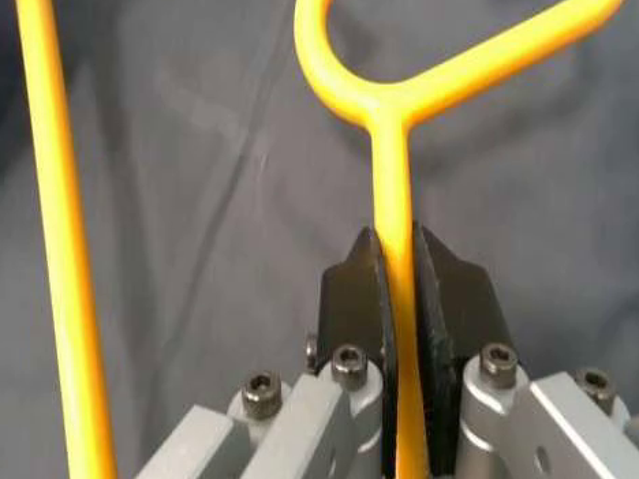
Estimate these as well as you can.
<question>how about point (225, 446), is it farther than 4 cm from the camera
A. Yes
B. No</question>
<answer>A. Yes</answer>
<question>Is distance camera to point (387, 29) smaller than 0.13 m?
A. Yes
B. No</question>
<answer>B. No</answer>
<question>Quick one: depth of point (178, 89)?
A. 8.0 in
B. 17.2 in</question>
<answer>A. 8.0 in</answer>
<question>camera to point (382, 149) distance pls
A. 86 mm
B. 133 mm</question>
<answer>B. 133 mm</answer>
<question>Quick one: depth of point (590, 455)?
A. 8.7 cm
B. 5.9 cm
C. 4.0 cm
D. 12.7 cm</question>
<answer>B. 5.9 cm</answer>
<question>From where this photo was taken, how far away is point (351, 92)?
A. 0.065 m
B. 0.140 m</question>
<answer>B. 0.140 m</answer>
